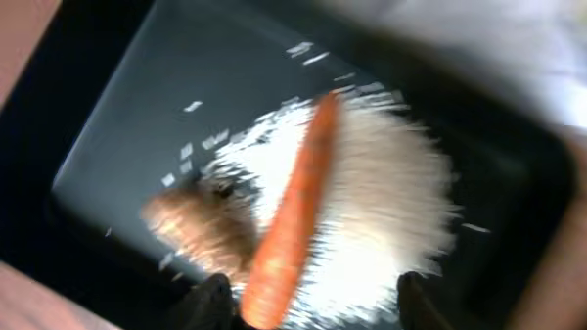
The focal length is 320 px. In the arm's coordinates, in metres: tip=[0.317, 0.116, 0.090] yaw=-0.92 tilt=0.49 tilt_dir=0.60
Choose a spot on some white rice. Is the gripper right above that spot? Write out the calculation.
White rice: pixel (385, 225)
Spot straight below the gripper: (309, 245)
Error right in the picture ≈ 0.045 m
Error up in the picture ≈ 0.008 m
Picture right, in the arm's axes = (cos(yaw), sin(yaw)) = (cos(-0.92), sin(-0.92)) = (0.606, -0.796)
Picture up, in the arm's axes = (-sin(yaw), cos(yaw)) = (0.796, 0.606)
Move = error right * picture right + error up * picture up = 0.045 * (0.606, -0.796) + 0.008 * (0.796, 0.606) = (0.034, -0.031) m
Target = tip + move = (0.317, 0.116) + (0.034, -0.031) = (0.351, 0.085) m
Distance to move = sqrt(0.034^2 + (-0.031)^2) = 0.046 m
Lined up (within 0.02 m)? 0.046 >= 0.02, so no
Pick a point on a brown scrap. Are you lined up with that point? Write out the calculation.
Brown scrap: pixel (196, 227)
Spot straight below the gripper: (309, 245)
Error right in the picture ≈ -0.065 m
Error up in the picture ≈ 0.007 m
Picture right, in the arm's axes = (cos(yaw), sin(yaw)) = (cos(-0.92), sin(-0.92)) = (0.606, -0.796)
Picture up, in the arm's axes = (-sin(yaw), cos(yaw)) = (0.796, 0.606)
Move = error right * picture right + error up * picture up = -0.065 * (0.606, -0.796) + 0.007 * (0.796, 0.606) = (-0.034, 0.056) m
Target = tip + move = (0.317, 0.116) + (-0.034, 0.056) = (0.283, 0.172) m
Distance to move = sqrt((-0.034)^2 + 0.056^2) = 0.066 m
Lined up (within 0.02 m)? 0.066 >= 0.02, so no
